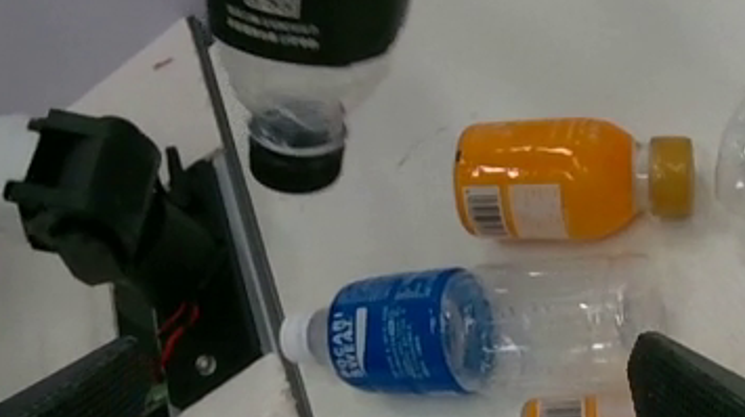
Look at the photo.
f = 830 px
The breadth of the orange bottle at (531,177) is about 5.9cm.
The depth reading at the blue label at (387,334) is 40.5cm.
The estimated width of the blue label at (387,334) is 5.7cm.
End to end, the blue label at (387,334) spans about 8.1cm.
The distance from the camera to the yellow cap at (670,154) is 40.2cm.
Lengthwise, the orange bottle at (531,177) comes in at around 11.7cm.
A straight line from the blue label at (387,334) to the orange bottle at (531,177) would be 10.5cm long.
